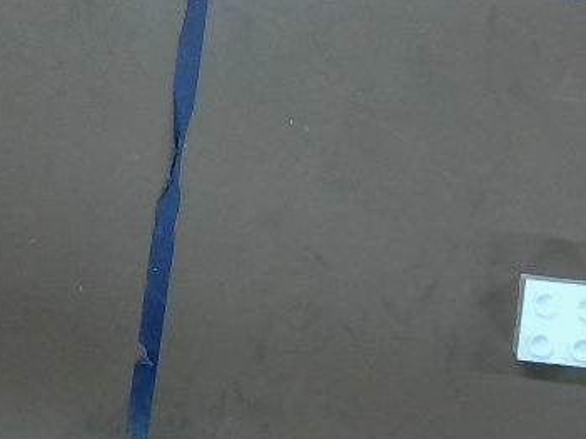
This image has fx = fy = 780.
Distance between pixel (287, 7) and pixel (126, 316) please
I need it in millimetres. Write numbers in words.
One hundred forty-six millimetres
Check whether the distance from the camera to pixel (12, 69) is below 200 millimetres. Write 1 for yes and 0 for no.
0
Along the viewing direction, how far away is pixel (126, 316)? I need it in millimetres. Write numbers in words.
Three hundred thirty-nine millimetres
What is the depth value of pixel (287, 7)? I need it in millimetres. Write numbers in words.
Three hundred twenty-one millimetres
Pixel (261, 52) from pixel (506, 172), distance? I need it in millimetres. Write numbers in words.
One hundred eleven millimetres
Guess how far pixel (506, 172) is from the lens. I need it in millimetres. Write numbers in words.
Three hundred seven millimetres
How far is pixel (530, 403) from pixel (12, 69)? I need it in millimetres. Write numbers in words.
Two hundred fifty-seven millimetres
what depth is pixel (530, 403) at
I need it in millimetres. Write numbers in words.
Three hundred eight millimetres
